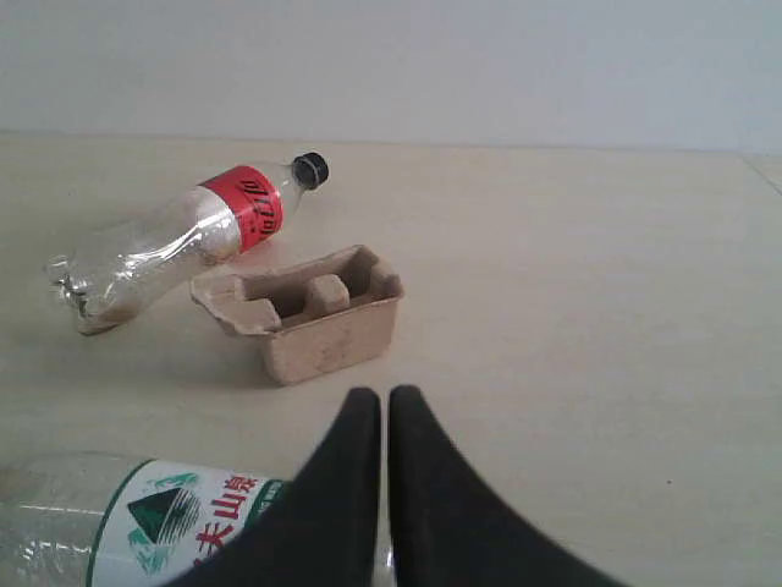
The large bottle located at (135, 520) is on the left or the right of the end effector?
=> Hmm, left.
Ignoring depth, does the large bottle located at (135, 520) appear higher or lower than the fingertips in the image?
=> In the image, the large bottle located at (135, 520) appears lower than the fingertips.
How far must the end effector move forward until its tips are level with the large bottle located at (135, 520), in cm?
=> Around 8.3 centimeters to go.
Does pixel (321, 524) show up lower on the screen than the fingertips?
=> Yes.
